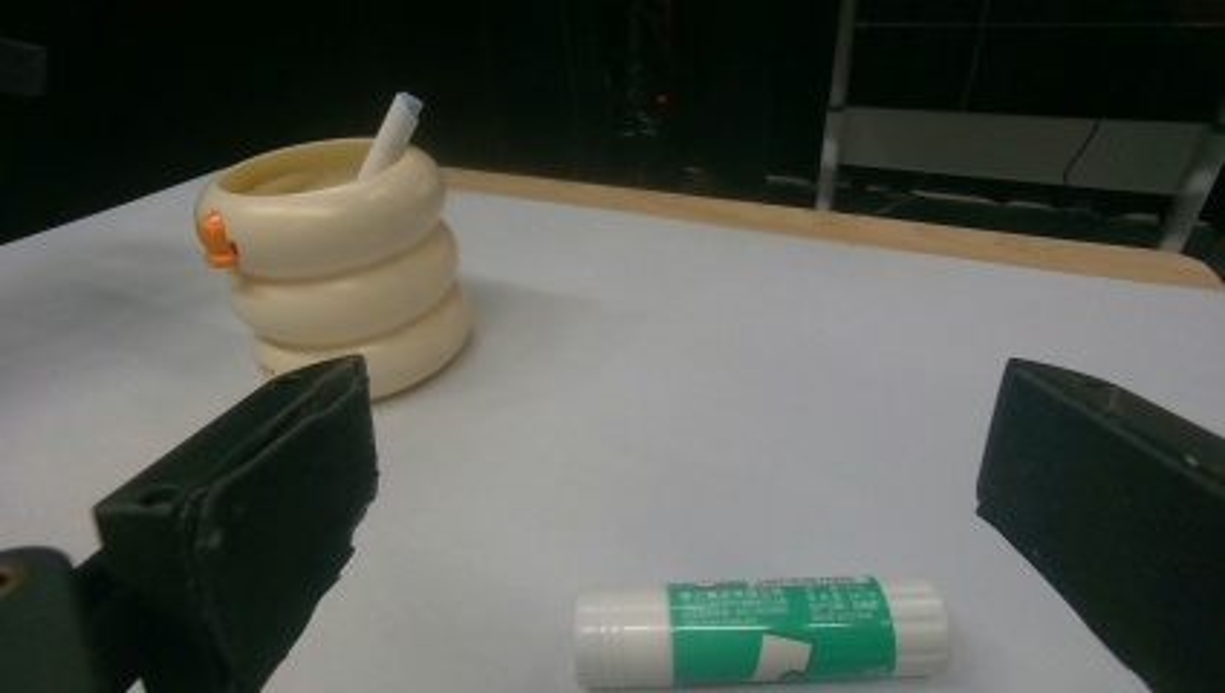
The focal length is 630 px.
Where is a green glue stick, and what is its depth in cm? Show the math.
Position in the image: (804, 628)
Opposite edges: (575, 639), (947, 623)
Size in pixels = √((947 - 575)² + (639 - 623)²) = 372 px
Real size ≈ 9.6 cm
Depth = focal length · real size / size in pixels = 630 · 9.6 / 372 = 16.3 cm
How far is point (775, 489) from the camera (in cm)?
23.0
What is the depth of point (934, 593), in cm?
16.6
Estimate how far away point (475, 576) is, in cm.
20.8
